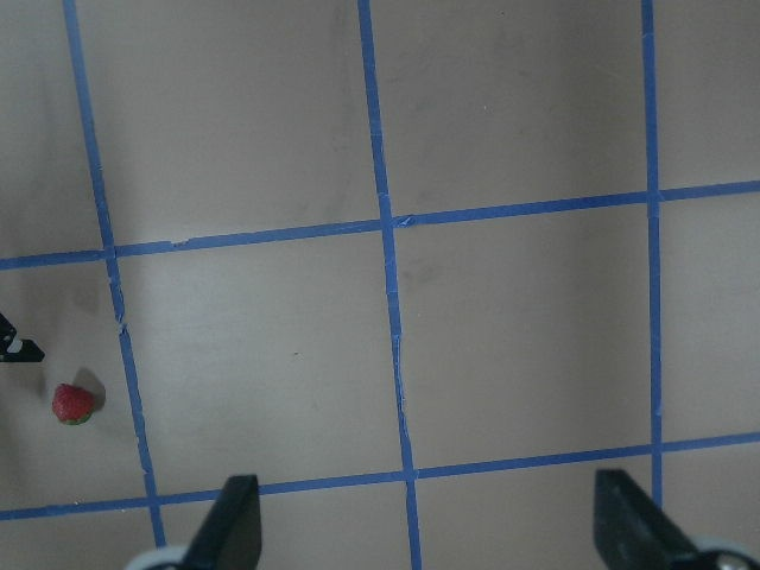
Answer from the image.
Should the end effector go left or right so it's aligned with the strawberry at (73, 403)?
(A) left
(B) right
(A) left
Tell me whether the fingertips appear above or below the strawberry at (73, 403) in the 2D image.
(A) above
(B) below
(B) below
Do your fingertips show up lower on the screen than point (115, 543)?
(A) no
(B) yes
(A) no
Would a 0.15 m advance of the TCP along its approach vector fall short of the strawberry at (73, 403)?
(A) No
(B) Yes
(B) Yes
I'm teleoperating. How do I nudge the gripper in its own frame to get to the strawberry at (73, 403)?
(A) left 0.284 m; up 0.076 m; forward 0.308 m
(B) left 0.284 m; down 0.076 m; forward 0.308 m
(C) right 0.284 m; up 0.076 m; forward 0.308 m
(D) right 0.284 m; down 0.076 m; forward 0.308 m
(B) left 0.284 m; down 0.076 m; forward 0.308 m
